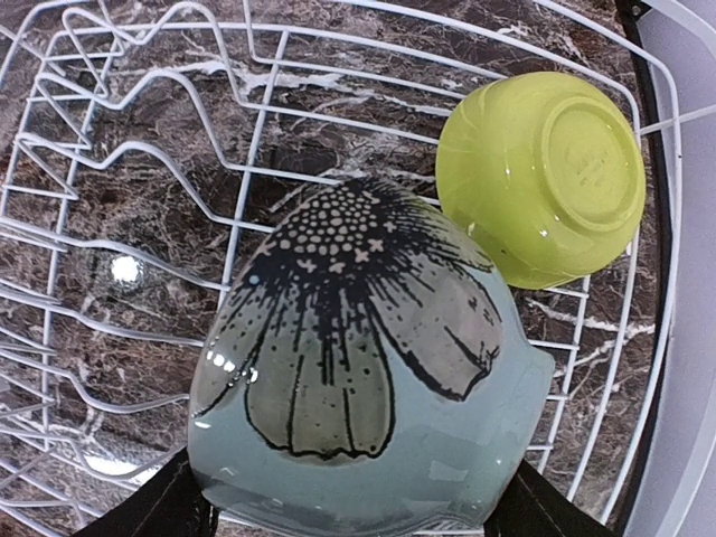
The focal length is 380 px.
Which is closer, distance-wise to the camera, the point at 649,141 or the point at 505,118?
the point at 505,118

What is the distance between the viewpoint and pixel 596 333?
0.210m

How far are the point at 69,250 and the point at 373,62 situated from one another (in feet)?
0.724

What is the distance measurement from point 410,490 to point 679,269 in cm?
28.9

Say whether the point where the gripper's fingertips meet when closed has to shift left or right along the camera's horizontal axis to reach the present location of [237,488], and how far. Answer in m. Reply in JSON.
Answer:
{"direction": "left", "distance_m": 0.023}

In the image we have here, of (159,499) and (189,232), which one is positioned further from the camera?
(189,232)

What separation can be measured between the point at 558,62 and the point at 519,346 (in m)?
0.232

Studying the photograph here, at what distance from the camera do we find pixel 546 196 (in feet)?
0.436

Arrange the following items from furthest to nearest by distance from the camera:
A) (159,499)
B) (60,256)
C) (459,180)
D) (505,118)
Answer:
(60,256) → (459,180) → (505,118) → (159,499)

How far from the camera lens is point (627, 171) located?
5.34 inches

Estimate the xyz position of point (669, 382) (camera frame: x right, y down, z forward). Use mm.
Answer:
(245, 86, 212)

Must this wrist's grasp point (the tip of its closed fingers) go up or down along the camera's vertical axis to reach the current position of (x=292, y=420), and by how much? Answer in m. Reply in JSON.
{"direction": "up", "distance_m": 0.024}

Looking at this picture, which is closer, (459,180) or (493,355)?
(493,355)

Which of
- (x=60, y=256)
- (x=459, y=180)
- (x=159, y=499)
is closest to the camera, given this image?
(x=159, y=499)

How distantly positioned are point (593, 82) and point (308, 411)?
0.918ft

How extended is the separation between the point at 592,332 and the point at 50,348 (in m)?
0.354

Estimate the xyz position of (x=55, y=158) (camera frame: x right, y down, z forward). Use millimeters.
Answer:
(-196, -75, 198)

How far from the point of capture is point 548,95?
0.440 feet

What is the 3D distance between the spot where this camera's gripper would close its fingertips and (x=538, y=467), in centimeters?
18.7

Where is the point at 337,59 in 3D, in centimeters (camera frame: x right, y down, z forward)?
(-0.6, -12.4, 20.4)

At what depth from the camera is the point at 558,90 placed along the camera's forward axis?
0.135 metres

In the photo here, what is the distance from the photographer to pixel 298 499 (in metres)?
0.066

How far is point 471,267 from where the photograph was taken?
8.2cm

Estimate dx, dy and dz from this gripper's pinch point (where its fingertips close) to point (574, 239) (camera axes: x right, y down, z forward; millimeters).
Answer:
(91, -64, 42)

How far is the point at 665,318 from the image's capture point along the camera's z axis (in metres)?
0.212

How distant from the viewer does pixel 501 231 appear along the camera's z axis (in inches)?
5.84

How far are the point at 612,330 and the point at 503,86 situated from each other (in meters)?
0.174
